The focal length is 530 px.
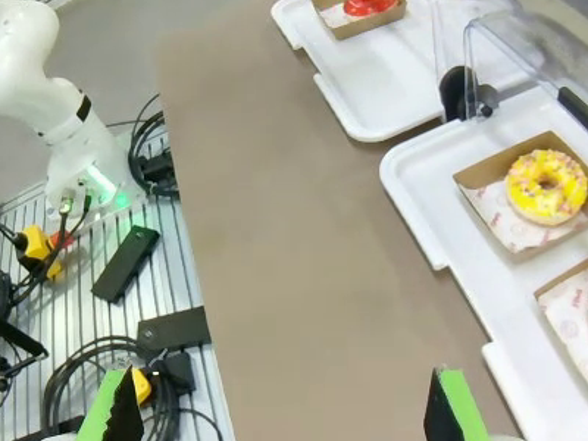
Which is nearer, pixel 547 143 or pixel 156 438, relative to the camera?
pixel 547 143

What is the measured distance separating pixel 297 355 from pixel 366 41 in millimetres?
536

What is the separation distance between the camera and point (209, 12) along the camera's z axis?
2.847 m

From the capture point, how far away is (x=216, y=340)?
1.923ft

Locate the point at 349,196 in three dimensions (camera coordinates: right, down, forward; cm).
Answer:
(6.9, -3.0, 66.0)

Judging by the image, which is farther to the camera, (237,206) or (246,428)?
(237,206)

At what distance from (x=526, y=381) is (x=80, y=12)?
402.9 cm

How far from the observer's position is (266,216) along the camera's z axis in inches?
26.69

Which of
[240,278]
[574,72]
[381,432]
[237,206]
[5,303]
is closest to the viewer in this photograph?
[574,72]

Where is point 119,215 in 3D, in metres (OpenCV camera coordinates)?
(-0.331, -0.011, 0.979)

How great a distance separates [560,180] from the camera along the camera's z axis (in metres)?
0.535

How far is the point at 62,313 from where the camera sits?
87.6 cm

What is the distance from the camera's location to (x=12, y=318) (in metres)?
0.907

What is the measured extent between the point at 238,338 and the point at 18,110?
22.43 inches

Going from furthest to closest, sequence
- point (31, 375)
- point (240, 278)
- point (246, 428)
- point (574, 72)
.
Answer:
point (31, 375) → point (240, 278) → point (246, 428) → point (574, 72)

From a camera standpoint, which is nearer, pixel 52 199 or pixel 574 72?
pixel 574 72

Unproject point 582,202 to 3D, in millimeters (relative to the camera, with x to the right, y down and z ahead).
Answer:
(311, -21, 515)

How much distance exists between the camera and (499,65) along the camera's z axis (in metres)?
0.580

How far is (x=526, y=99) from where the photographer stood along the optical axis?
0.641m

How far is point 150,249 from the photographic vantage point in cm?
90.3

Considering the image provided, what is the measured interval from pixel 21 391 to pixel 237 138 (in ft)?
1.845

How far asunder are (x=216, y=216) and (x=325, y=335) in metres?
0.240

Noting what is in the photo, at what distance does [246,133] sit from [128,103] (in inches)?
75.41
